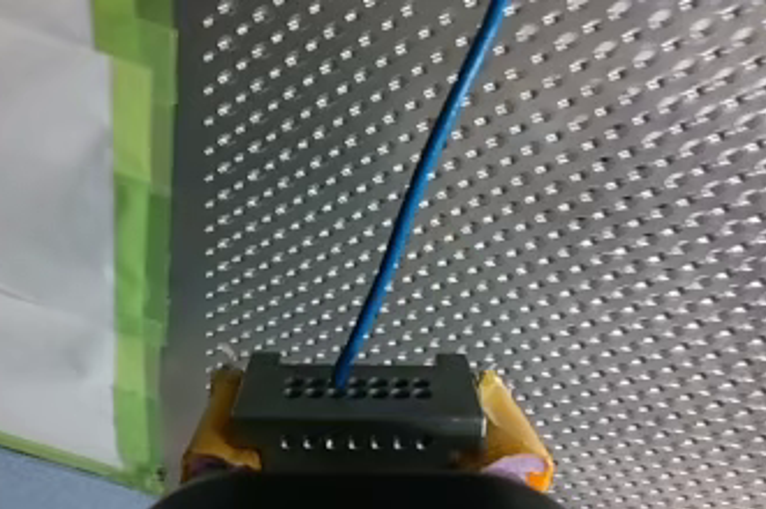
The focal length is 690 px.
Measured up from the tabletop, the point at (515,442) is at 297 millimeters.
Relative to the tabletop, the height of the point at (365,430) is 302 millimeters.
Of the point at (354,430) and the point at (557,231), the point at (557,231) is lower.
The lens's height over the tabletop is 378 millimeters.
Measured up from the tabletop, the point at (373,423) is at 301 millimeters.
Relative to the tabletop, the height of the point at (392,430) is 301 millimeters.
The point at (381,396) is 293 millimeters above the tabletop.
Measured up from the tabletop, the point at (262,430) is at 305 millimeters.
